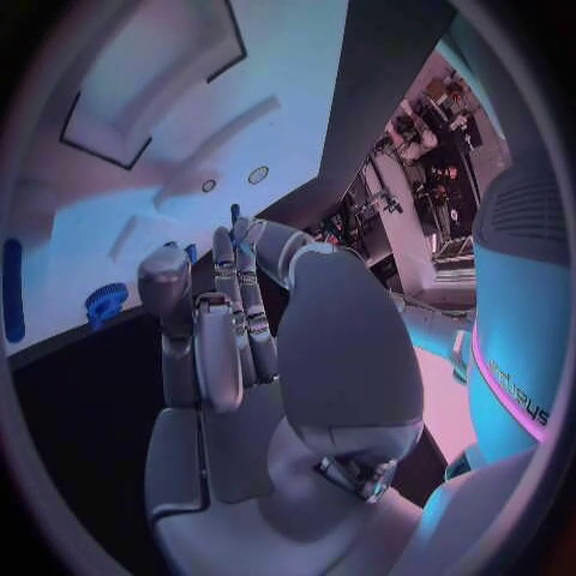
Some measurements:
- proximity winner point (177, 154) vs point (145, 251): Point (177, 154).
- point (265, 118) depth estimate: 9.1cm.
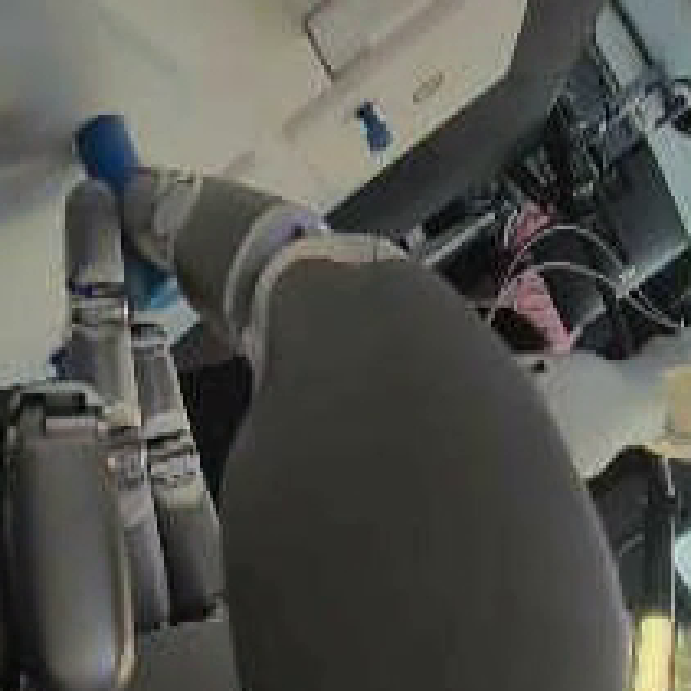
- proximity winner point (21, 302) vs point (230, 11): Point (230, 11).
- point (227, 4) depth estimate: 11.9cm.
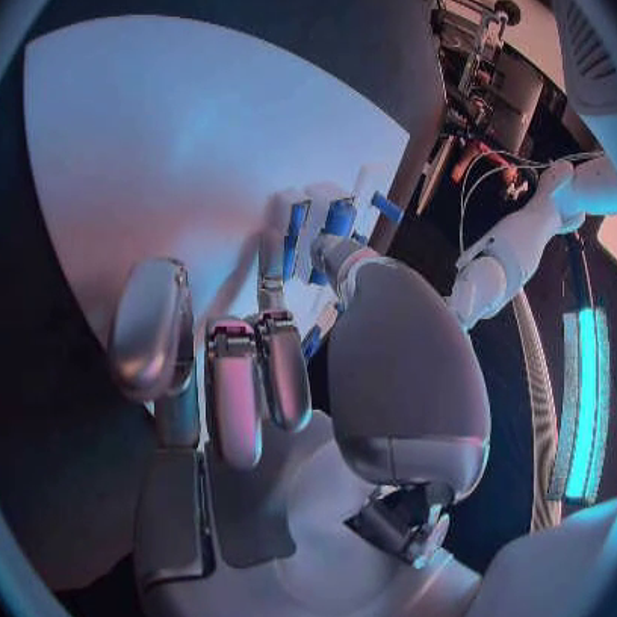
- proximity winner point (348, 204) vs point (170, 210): Point (170, 210).
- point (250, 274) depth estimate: 13.8cm.
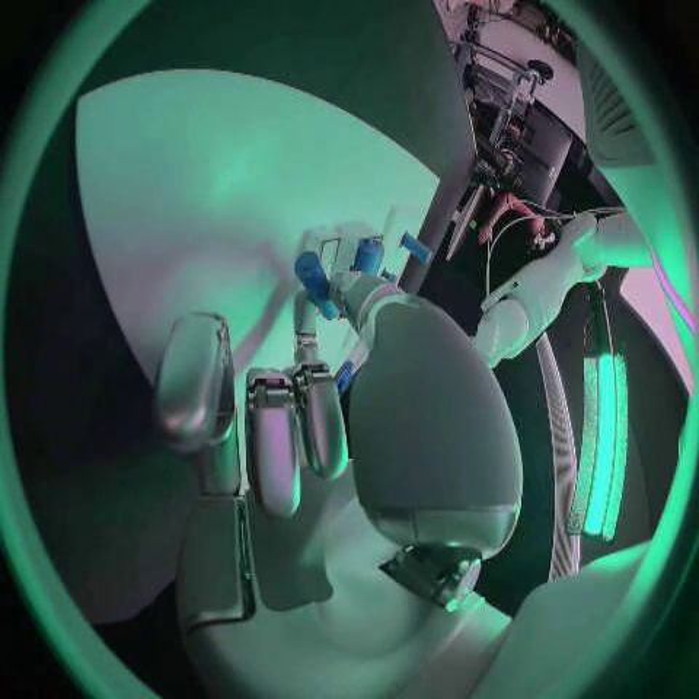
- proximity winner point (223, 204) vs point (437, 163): Point (223, 204).
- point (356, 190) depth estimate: 13.2cm.
